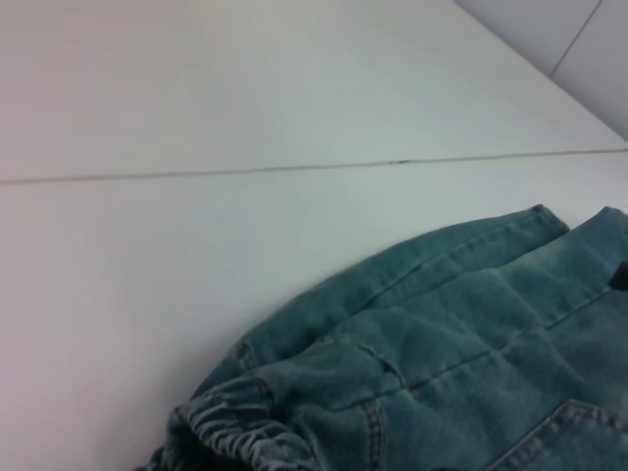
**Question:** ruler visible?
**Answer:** no

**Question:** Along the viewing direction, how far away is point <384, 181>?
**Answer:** 53.2 cm

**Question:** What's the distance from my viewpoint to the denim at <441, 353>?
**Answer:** 36.6 cm

